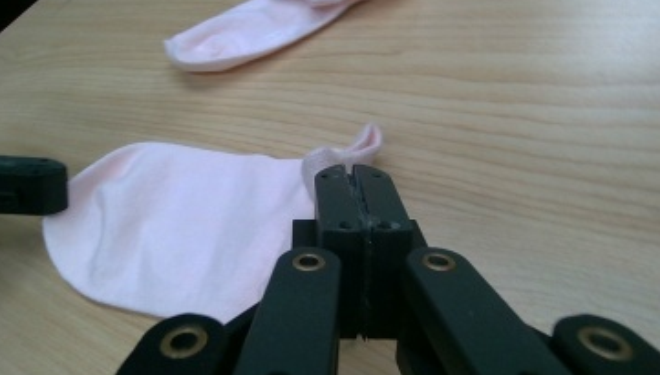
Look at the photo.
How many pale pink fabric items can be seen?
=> There are two pale pink fabric items.
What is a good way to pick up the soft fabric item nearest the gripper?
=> Pinch its narrow end gently.
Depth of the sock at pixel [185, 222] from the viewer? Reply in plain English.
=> 7.0 inches from the camera.
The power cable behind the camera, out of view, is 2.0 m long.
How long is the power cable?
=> The power cable is 2.0 m long.
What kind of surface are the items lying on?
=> They are lying on a light surface with a wood grain.
